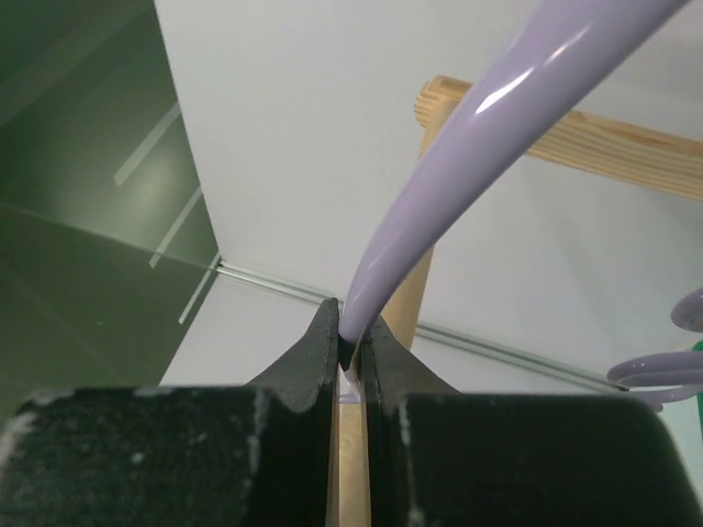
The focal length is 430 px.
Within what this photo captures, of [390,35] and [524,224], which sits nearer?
[390,35]

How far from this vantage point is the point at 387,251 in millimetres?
88

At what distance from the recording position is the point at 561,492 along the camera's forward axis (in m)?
0.030

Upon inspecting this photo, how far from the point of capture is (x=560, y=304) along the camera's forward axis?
2.604ft

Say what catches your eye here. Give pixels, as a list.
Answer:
- hanger (494, 99)

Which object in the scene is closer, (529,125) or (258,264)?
(529,125)

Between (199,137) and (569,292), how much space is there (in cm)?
69.2

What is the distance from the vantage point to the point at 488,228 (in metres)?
0.693

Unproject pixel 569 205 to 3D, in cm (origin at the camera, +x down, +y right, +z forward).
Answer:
(-8.6, 30.5, 61.1)

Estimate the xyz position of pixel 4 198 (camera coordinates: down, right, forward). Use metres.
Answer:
(-0.236, -1.217, 1.470)

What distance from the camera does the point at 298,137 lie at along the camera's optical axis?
649 millimetres

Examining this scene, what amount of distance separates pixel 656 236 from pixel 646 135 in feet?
1.101

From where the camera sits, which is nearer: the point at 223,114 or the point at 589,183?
the point at 589,183

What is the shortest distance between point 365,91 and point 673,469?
57.4cm

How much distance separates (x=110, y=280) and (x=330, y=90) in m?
1.114

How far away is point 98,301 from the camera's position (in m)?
1.338

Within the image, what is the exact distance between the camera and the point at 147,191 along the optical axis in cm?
135.1

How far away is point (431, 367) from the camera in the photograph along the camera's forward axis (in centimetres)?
96.1
